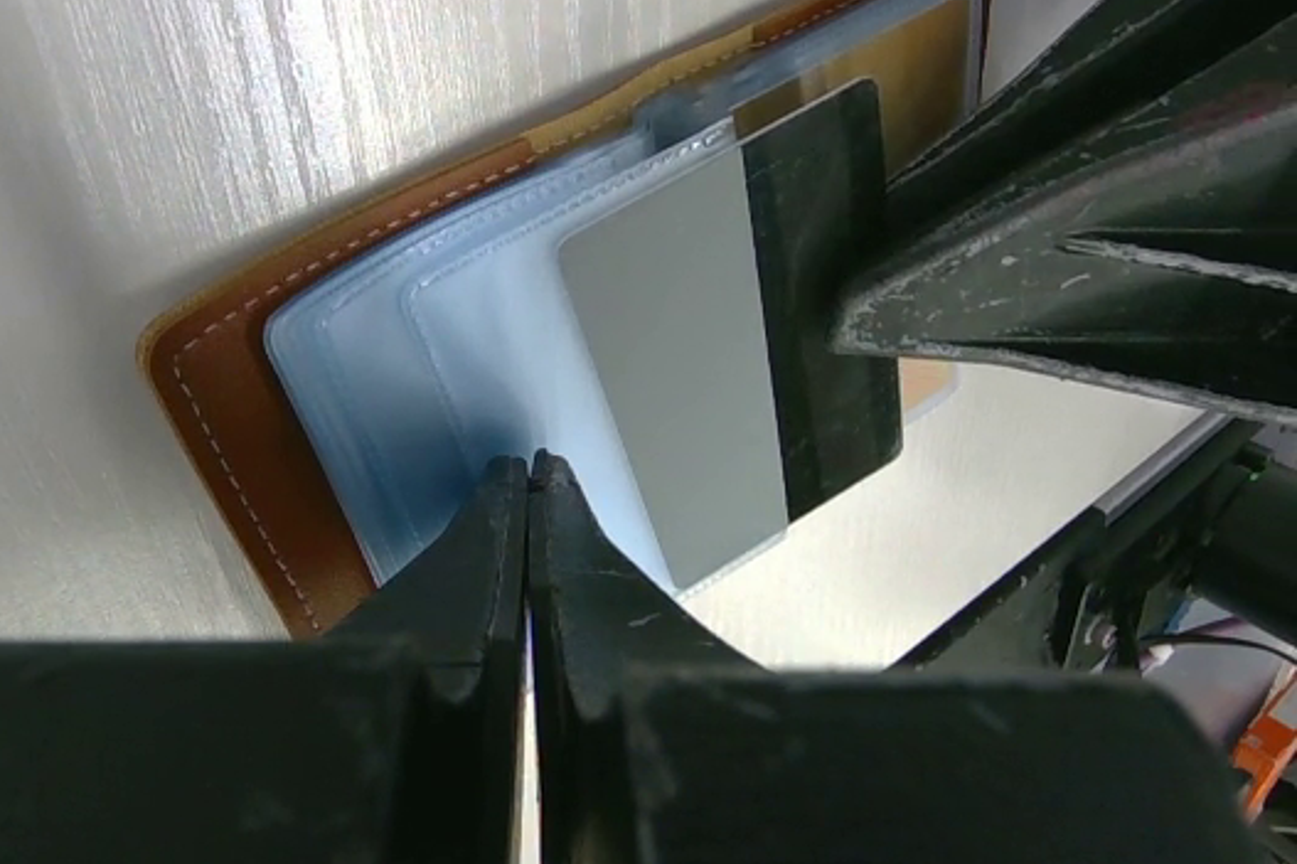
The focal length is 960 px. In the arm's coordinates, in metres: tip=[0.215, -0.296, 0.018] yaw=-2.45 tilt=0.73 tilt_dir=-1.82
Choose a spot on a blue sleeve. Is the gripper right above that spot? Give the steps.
Blue sleeve: pixel (461, 368)
Spot straight below the gripper: (498, 456)
Offset right in the image ~ -0.011 m
Offset up in the image ~ 0.024 m
Image right, in the arm's axes = (cos(yaw), sin(yaw)) = (cos(-2.45), sin(-2.45)) = (-0.770, -0.638)
Image up, in the arm's axes = (-sin(yaw), cos(yaw)) = (0.638, -0.770)
Move = offset right * image right + offset up * image up = -0.011 * (-0.770, -0.638) + 0.024 * (0.638, -0.770) = (0.024, -0.011) m
Goal = tip + move = (0.215, -0.296) + (0.024, -0.011) = (0.239, -0.307) m
Distance to move = sqrt(0.024**2 + (-0.011)**2) = 0.026 m
Lined up (within 0.02 m)? 0.026 >= 0.02, so no
